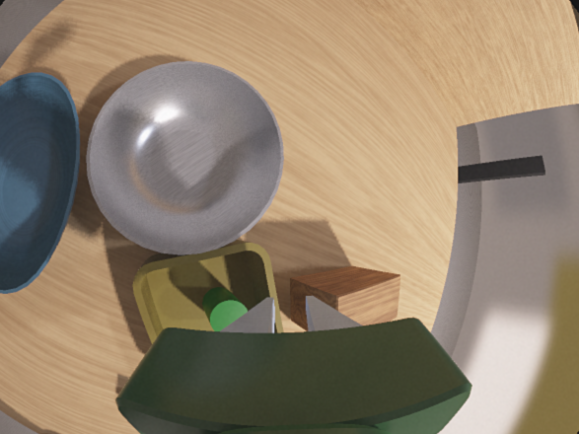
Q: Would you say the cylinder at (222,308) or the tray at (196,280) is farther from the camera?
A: tray
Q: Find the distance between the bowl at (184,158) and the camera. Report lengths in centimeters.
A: 19.5
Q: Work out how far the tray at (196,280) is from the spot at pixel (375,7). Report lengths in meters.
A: 0.712
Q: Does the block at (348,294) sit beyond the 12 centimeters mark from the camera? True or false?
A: True
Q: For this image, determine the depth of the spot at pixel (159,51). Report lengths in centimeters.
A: 17.7
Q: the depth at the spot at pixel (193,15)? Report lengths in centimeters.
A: 19.3
